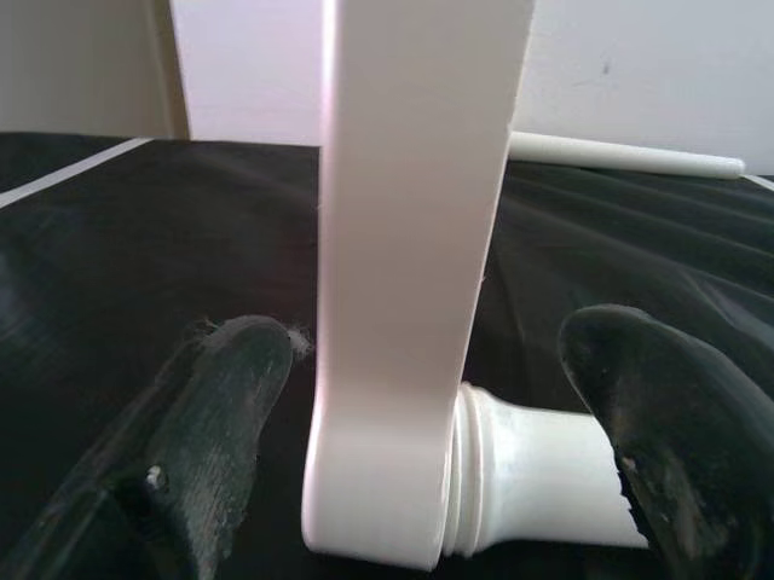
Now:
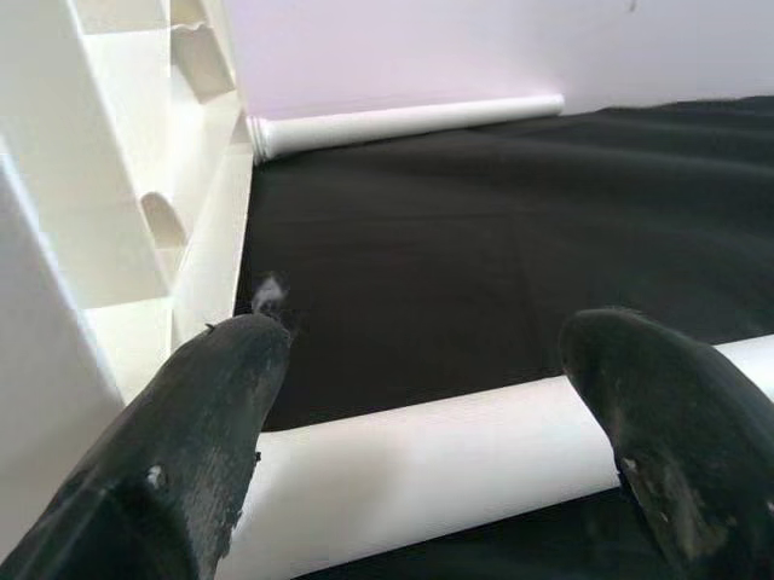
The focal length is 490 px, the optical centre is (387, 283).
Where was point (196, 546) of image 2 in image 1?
on the gripper
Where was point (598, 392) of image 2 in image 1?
on the gripper
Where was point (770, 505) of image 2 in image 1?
on the gripper
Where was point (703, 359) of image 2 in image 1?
on the gripper
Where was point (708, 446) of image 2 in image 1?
on the gripper
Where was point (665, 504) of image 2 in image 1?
on the gripper
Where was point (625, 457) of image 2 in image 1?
on the gripper
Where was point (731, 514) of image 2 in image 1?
on the gripper
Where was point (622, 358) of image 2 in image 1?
on the gripper
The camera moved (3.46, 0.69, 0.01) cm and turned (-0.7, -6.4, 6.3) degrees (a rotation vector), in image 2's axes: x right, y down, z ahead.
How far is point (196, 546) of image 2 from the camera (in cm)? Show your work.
Same point in image 1: it moves with the camera, so can't triangulate
Depth ≈ 6.4 cm
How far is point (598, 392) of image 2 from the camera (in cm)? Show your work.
Same point in image 1: it moves with the camera, so can't triangulate
Depth ≈ 8.9 cm
